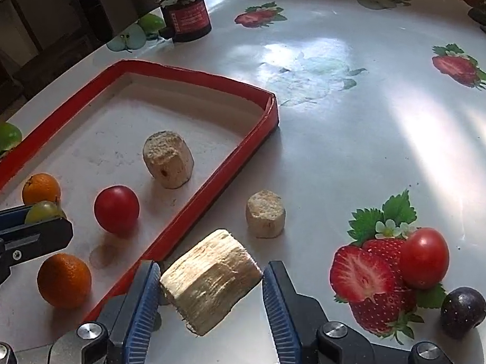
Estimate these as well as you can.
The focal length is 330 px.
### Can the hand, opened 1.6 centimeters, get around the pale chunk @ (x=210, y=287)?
No.

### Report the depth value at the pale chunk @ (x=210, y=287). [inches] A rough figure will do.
5 inches.

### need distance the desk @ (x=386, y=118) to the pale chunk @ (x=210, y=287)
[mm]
209 millimeters.

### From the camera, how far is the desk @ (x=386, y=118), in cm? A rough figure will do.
23 centimeters.

